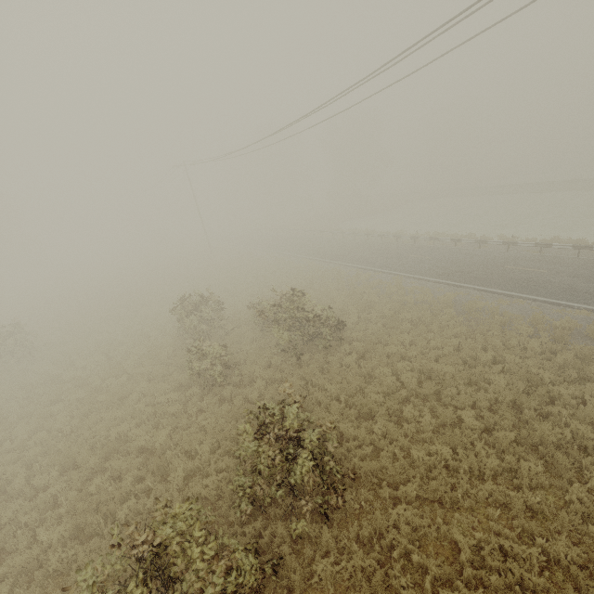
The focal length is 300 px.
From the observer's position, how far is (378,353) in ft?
43.4

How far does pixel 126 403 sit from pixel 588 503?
15696mm

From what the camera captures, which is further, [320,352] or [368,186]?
[368,186]

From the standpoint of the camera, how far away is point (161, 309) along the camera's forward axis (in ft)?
76.6

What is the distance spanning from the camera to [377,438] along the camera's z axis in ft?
30.9

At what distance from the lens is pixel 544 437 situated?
831 centimetres

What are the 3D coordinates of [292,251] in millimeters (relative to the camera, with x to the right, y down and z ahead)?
(-483, -5205, 34344)

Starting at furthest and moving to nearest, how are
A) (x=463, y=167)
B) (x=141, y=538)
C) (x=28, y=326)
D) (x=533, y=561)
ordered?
(x=463, y=167) > (x=28, y=326) > (x=533, y=561) > (x=141, y=538)

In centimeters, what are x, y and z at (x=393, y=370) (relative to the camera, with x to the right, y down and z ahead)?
(396, 304, 1224)

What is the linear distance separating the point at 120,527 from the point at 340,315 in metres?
13.3

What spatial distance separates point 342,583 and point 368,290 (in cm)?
1535

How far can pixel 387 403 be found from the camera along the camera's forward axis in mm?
10258

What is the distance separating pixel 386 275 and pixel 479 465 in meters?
15.9

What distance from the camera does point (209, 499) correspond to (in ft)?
28.6

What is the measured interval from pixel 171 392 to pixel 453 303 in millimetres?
14676

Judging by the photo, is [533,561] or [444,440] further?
[444,440]

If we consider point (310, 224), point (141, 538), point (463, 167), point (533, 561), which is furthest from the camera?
point (463, 167)

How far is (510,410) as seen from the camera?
365 inches

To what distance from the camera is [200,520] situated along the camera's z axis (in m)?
6.34

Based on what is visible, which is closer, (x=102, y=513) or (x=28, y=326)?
(x=102, y=513)
